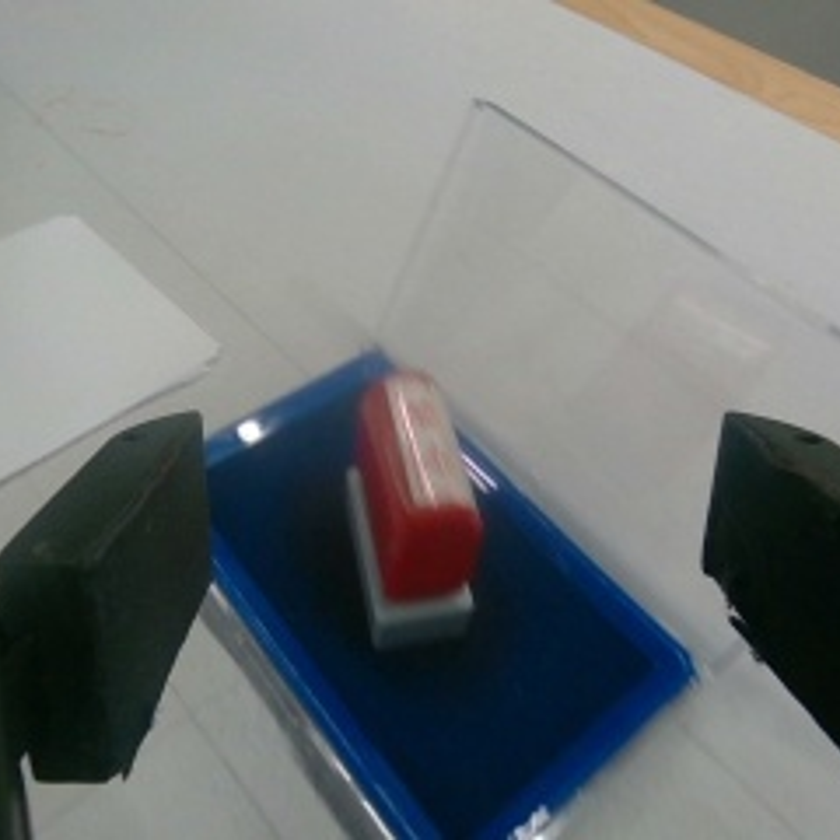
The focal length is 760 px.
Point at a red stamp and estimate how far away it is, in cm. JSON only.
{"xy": [414, 502], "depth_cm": 15.1}
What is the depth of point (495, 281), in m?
0.235
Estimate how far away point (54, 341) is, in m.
0.261
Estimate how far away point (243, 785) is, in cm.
17.9
